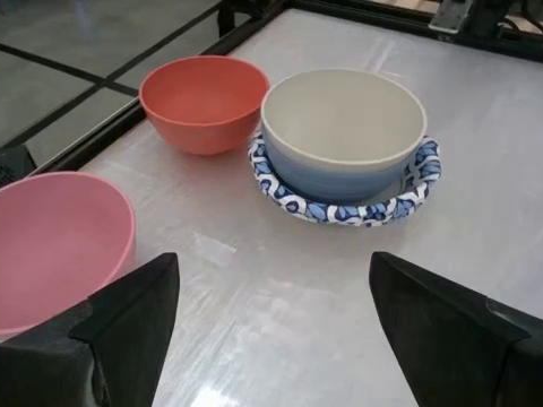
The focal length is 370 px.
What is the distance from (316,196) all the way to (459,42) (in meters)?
0.545

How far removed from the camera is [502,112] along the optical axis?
0.563 meters

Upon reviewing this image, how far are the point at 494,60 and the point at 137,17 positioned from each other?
306.8 centimetres

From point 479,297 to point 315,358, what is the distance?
9.45 inches

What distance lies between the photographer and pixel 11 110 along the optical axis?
202.8 cm

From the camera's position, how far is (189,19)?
3.036m

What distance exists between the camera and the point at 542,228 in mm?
412

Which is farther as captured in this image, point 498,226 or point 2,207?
point 498,226

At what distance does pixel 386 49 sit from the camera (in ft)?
2.254

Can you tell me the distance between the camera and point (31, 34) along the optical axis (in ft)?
8.732

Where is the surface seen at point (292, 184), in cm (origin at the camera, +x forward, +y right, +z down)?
(36.0, 1.9, -1.8)

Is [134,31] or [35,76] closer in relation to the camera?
[35,76]

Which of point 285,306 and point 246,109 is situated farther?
point 246,109

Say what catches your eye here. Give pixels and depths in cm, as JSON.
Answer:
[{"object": "cream bowl", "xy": [343, 119], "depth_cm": 41.2}, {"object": "pink bowl", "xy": [28, 254], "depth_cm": 31.0}]

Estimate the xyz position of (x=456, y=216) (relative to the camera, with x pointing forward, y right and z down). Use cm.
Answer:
(41.4, 19.9, 1.4)

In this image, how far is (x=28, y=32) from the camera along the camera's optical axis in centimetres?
268.8

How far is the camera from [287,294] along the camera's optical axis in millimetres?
331

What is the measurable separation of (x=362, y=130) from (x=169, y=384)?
31.9cm
